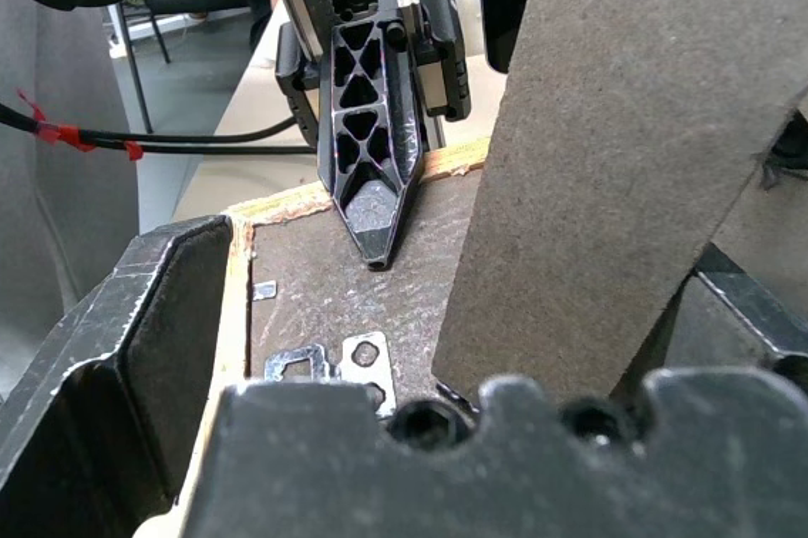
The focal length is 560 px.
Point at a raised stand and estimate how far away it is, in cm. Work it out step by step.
Pixel: (630, 134)
Edge pixels: (504, 98), (758, 164)
Apparent size = sqrt((758 - 504)^2 + (164 - 98)^2) = 262 px
Actual size: about 3.2 cm
Distance from the camera = focal length * actual size / apparent size = 560 * 3.2 / 262 = 6.8 cm
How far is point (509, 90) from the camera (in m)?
0.082
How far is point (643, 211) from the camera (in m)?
0.073
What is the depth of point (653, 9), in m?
0.069
